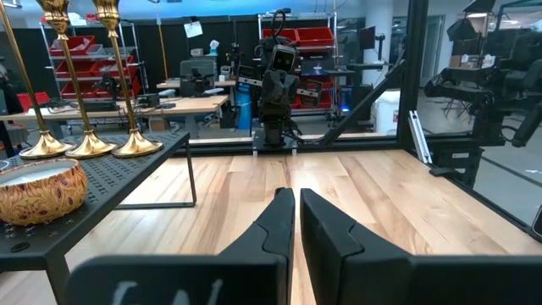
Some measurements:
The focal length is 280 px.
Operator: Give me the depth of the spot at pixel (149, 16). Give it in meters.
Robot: 4.908 m.
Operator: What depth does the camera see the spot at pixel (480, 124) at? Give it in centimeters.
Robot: 76.7 cm.
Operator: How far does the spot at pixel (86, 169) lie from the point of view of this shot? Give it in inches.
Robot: 12.5 in.
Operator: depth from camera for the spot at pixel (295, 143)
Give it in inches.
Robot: 30.4 in.
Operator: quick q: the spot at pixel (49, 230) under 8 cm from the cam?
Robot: Nope.
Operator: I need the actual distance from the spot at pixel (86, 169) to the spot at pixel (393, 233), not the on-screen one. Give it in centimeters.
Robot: 41.9 cm.
